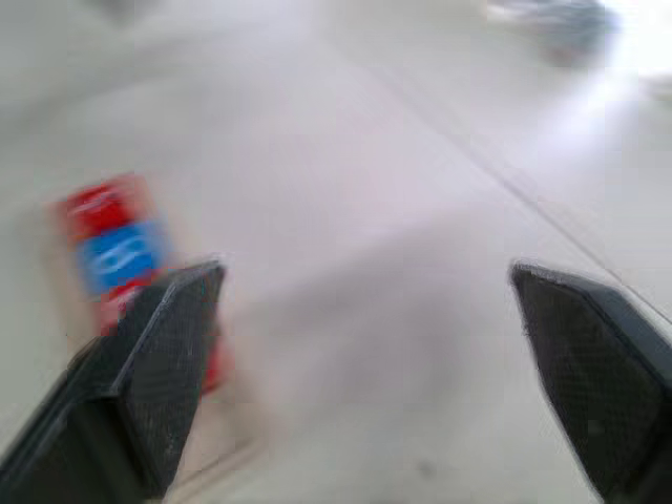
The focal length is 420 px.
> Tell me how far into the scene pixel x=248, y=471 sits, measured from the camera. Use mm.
about 151 millimetres
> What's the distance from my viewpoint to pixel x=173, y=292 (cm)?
about 7.3 centimetres
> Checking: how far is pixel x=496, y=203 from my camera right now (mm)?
about 245 millimetres
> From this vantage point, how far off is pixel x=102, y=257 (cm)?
about 19.2 centimetres
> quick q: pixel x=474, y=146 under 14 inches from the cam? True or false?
true
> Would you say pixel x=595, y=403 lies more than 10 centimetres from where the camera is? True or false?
false
